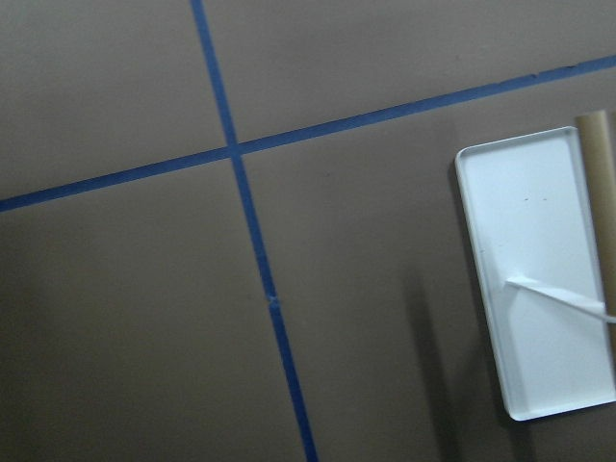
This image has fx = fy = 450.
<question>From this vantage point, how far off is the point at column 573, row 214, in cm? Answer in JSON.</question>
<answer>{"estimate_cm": 38.8}</answer>
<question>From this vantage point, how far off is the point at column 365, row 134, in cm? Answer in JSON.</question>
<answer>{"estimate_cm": 38.7}</answer>
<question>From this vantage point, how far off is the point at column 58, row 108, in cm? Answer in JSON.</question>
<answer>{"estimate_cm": 38.7}</answer>
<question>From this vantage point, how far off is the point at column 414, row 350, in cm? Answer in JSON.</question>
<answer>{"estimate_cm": 39.5}</answer>
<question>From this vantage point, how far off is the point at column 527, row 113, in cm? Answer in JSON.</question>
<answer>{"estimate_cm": 38.6}</answer>
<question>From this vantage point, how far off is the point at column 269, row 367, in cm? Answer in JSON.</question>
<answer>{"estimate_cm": 39.6}</answer>
